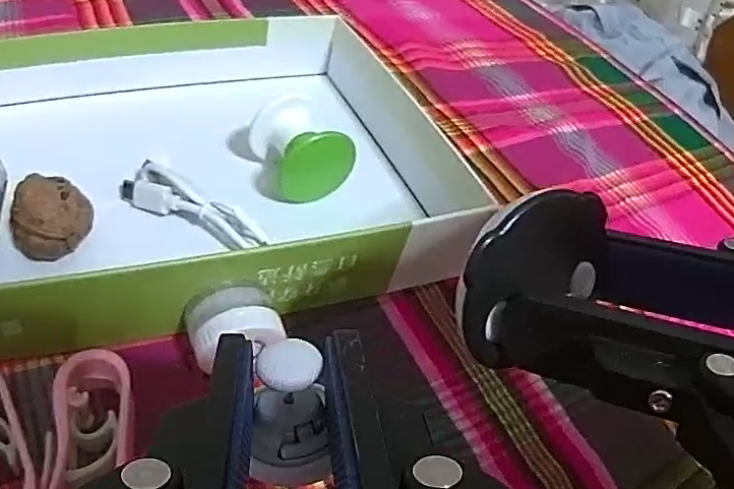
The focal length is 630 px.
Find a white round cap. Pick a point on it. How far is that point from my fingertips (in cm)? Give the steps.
Where the fingertips would meet: at (284, 354), depth ≈ 13.1 cm
White round cap: at (288, 365), depth ≈ 10.9 cm
Ahead = object depth - fingertip depth = 10.9 - 13.1 = -2.2 cm
Right of the fingertips ≈ 0.1 cm
Down from the fingertips ≈ -0.4 cm
Total distance = √(ahead² + right² + down²) = √((-2.2)² + 0.1² + (-0.4)²) = 2.2 cm
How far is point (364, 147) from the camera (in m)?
0.284
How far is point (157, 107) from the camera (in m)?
0.288
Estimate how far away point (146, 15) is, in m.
0.367
